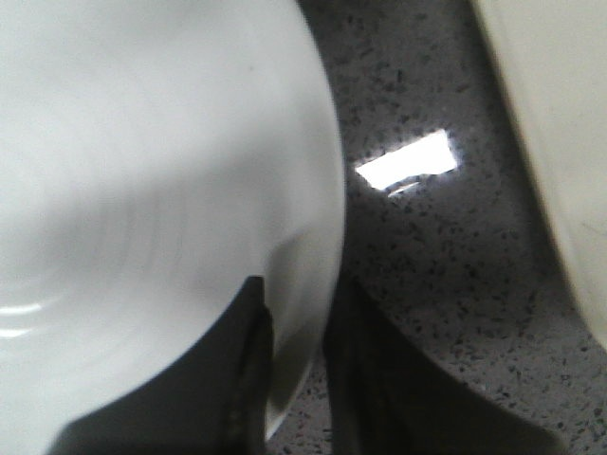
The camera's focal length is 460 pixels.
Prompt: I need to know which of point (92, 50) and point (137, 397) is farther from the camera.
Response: Point (92, 50)

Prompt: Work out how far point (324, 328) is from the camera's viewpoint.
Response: 12.3cm

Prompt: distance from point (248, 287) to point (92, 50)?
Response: 7.4cm

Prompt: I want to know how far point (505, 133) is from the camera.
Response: 11.7cm

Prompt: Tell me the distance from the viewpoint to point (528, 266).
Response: 12.4cm

